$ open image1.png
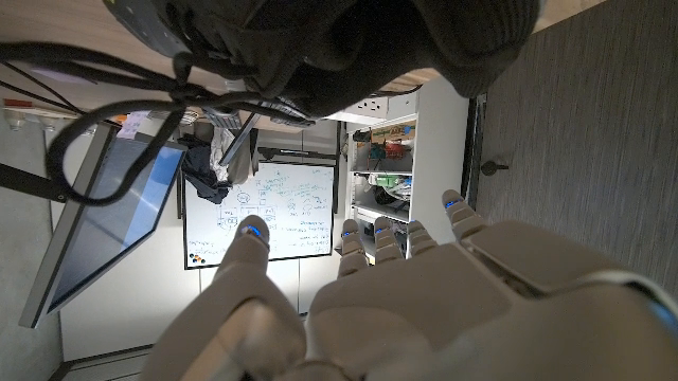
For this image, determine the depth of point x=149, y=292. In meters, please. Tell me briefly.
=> Roughly 1.93 m.
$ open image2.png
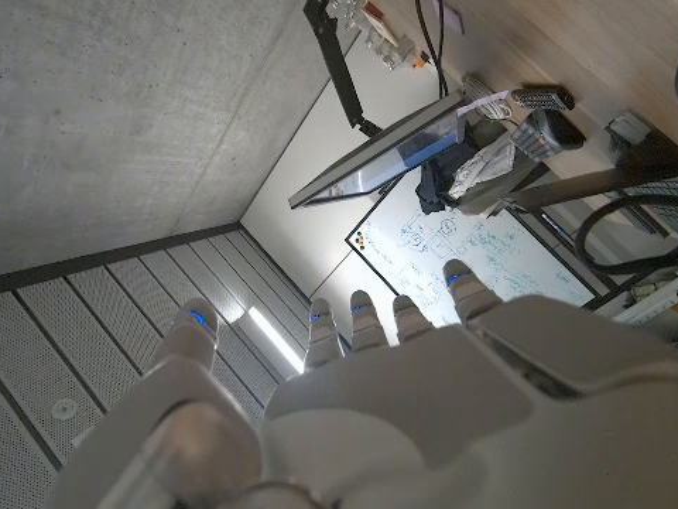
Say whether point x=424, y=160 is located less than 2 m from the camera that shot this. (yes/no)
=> yes
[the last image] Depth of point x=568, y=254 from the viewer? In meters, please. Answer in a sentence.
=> I'd estimate 1.84 m.
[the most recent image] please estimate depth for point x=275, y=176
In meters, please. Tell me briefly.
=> Somewhere near 2.56 m.
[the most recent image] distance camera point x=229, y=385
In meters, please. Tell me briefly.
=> Close to 1.55 m.
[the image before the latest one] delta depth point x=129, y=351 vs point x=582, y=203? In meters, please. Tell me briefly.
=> Close to 0.79 m.
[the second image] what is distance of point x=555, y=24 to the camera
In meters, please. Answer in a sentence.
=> It's about 0.42 m away.
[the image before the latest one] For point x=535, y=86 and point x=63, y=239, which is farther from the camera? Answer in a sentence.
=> The more distant is point x=535, y=86.
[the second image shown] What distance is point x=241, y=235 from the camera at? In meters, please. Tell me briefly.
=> Depth: 2.62 m.
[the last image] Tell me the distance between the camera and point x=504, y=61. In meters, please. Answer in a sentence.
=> Its depth is about 0.71 m.
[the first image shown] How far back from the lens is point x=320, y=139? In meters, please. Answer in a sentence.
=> The depth is 2.19 m.
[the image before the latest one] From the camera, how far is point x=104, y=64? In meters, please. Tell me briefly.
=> 0.10 m, roughly.
